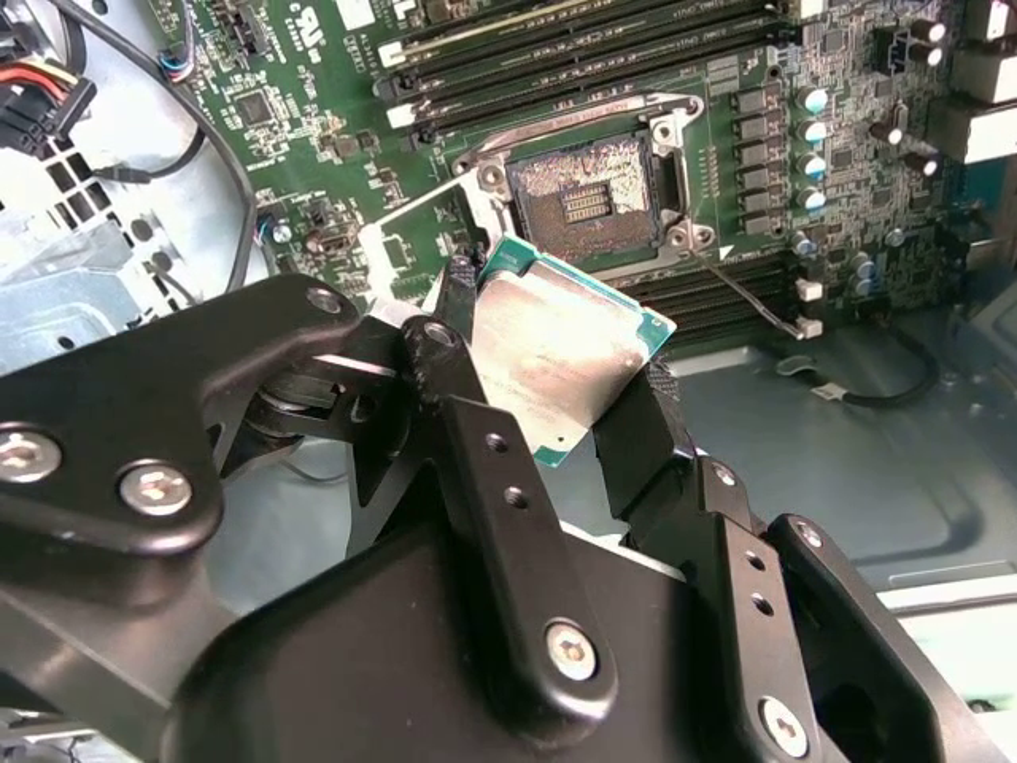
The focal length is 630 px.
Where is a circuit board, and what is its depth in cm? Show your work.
Position in the image: (355, 104)
Endpoints: (248, 170), (962, 170)
Size in pixels = 962 − 248 = 714 px
Actual size ≈ 29.6 cm
Distance from the camera = focal length × actual size / size in pixels = 630 × 29.6 / 714 = 26.1 cm
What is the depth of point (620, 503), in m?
0.13
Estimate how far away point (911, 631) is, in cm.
19.2
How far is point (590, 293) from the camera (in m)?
0.14
